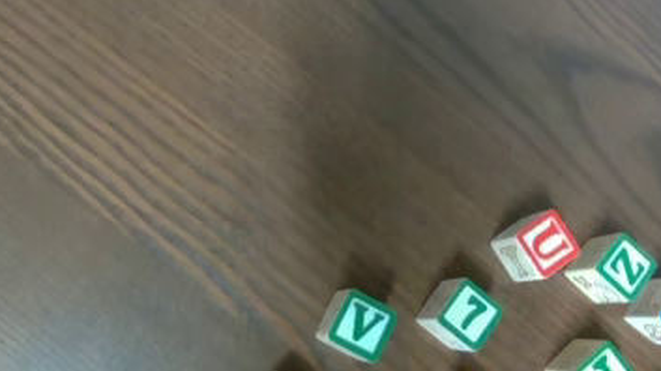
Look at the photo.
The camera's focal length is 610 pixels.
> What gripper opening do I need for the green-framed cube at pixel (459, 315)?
about 1.5 inches
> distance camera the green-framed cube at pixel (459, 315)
about 12.9 inches
